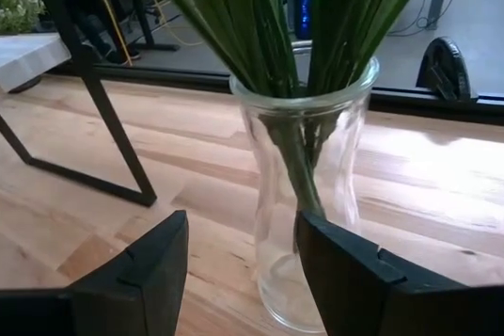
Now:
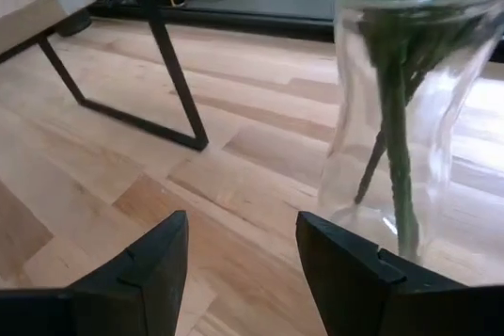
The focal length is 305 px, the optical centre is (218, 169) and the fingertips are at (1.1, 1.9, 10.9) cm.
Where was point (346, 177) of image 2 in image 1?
[280, 228]
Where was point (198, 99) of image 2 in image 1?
[145, 154]
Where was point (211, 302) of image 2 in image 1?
out of view
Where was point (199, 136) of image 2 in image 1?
[146, 191]
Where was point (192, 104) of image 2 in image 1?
[135, 160]
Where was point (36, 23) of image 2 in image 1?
out of view
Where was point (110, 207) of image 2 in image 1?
[55, 273]
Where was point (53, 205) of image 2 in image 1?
out of view
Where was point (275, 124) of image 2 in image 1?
[220, 176]
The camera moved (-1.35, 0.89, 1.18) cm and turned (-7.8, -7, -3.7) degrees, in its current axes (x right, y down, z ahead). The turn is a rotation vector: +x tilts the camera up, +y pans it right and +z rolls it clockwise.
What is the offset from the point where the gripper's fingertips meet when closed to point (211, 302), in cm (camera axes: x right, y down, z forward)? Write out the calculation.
Same point in image 1: out of view, so can't triangulate
Depth by eye ≈ 17.3 cm
Right of the camera = (x - centre x) * depth / focal length = (211 - 218) * 17.3 / 305 = -0.4 cm
Down from the camera = (y - centre y) * depth / focal length = (302 - 169) * 17.3 / 305 = 7.5 cm
From the fingertips = (right, down, depth) - fingertips = (-0.4, 7.5, 17.3) - (1.1, 1.9, 10.9) = (-1.5, 5.6, 6.4) cm
Is that point where the fingertips would close? no
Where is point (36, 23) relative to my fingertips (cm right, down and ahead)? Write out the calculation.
Same point in image 1: out of view, so can't triangulate
Depth by eye ≈ 13.7 cm
Right of the camera = (x - centre x) * depth / focal length = (36 - 218) * 13.7 / 305 = -8.2 cm
Down from the camera = (y - centre y) * depth / focal length = (23 - 169) * 13.7 / 305 = -6.6 cm
From the fingertips = (right, down, depth) - fingertips = (-8.2, -6.6, 13.7) - (1.1, 1.9, 10.9) = (-9.3, -8.5, 2.8) cm
Is that point where the fingertips would close? no
